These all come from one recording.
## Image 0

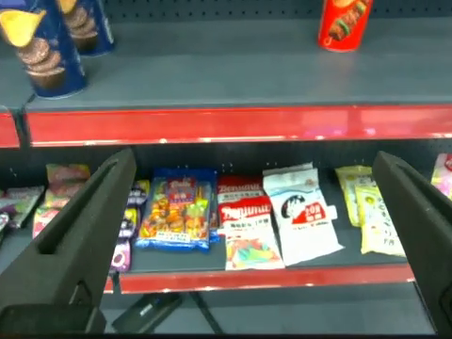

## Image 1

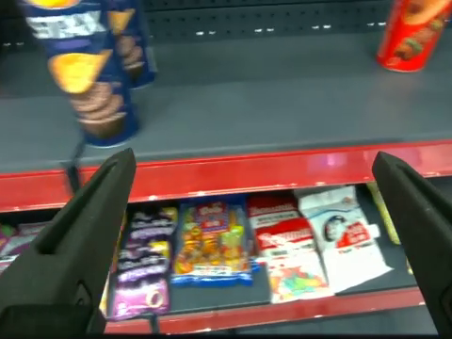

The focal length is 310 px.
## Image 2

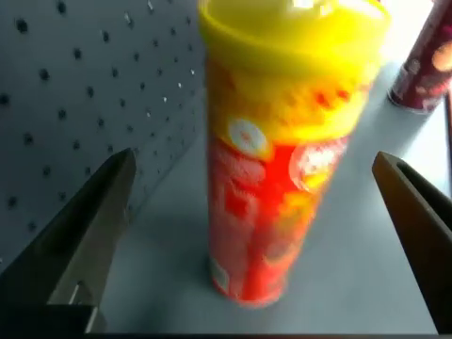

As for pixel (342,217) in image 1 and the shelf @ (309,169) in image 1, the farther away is pixel (342,217) in image 1.
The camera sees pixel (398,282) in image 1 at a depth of 63.8 centimetres.
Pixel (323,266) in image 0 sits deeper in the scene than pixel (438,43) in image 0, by 16.6 centimetres.
